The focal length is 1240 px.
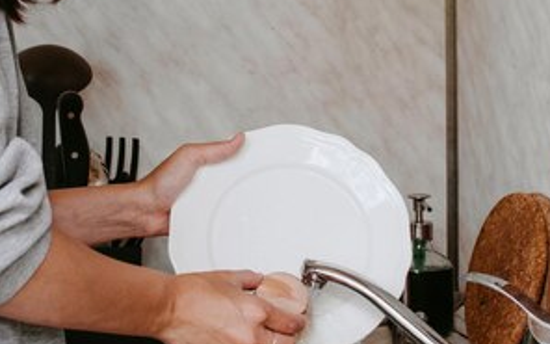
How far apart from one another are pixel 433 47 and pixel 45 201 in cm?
110

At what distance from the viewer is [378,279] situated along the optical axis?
4.52 ft

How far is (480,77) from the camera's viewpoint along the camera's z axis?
183 cm

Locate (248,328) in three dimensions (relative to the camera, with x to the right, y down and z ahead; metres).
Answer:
(-0.02, 0.14, 1.10)

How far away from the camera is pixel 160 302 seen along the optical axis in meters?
1.06

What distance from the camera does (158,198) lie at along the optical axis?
1386mm

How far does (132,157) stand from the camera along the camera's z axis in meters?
1.73

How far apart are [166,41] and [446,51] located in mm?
436

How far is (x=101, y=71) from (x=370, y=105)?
0.41m

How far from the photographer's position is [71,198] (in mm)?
1385

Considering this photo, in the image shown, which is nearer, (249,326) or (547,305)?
(249,326)

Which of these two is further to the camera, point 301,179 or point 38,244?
point 301,179

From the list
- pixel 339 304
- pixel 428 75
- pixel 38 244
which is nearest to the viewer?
pixel 38 244

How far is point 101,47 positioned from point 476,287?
2.10 ft

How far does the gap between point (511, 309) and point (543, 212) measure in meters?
0.13

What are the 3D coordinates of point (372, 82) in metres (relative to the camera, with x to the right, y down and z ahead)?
(0.15, -0.14, 1.90)

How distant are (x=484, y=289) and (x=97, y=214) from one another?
1.68 ft

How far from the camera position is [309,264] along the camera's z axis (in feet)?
4.23

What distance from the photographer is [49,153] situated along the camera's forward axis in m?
1.65

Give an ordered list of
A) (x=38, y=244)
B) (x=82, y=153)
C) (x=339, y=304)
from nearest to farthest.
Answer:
1. (x=38, y=244)
2. (x=339, y=304)
3. (x=82, y=153)

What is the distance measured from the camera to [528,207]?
59.2 inches

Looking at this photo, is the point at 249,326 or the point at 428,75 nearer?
the point at 249,326

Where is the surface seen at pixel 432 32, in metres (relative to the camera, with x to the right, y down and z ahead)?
(0.24, -0.22, 1.92)
